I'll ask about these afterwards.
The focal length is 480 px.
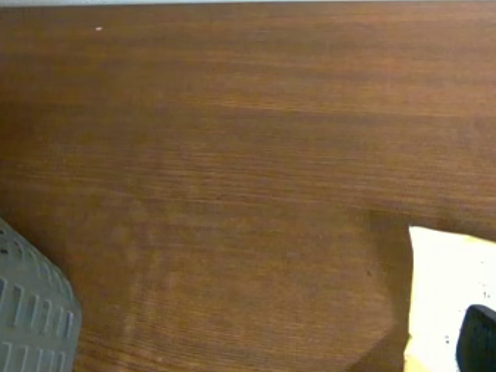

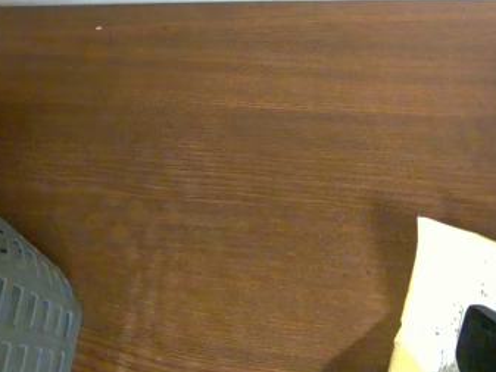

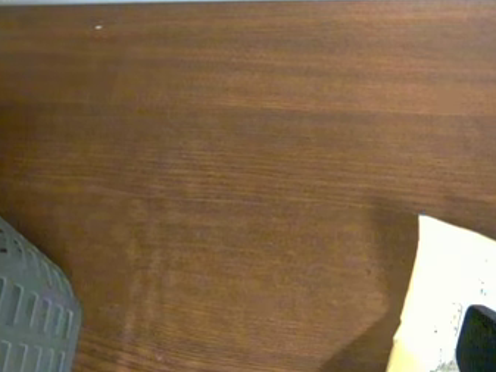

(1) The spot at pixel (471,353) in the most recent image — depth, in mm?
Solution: Roughly 92 mm.
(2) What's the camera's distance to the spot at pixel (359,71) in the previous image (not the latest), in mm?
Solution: About 503 mm.
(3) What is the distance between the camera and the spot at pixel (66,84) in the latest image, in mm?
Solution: That's 553 mm.
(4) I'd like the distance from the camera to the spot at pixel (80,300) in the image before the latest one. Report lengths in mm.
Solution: The spot at pixel (80,300) in the image before the latest one sits about 446 mm away.
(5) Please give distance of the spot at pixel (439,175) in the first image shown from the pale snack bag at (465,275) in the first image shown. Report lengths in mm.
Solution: Straight line: 116 mm.
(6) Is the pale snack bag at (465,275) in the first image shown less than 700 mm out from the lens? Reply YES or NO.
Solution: YES
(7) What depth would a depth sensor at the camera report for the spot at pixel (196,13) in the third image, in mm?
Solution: It's roughly 568 mm from the lens.
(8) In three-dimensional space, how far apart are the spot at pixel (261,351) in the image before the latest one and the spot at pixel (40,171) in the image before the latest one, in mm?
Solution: approx 302 mm
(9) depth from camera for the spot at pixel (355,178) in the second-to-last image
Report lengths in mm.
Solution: About 456 mm from the camera.
